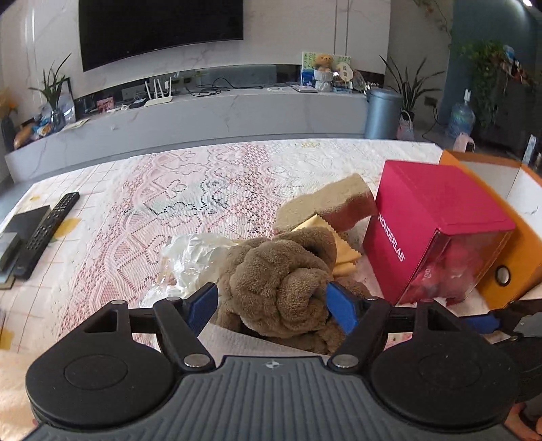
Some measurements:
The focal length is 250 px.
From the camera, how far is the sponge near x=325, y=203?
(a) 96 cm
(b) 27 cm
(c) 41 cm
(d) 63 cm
(b)
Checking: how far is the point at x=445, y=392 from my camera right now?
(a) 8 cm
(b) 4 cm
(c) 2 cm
(b)
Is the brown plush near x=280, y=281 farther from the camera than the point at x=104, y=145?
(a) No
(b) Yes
(a)
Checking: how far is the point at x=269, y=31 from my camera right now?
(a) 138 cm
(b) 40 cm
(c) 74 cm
(a)
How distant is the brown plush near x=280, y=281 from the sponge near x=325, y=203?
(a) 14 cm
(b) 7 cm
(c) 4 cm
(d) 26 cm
(a)
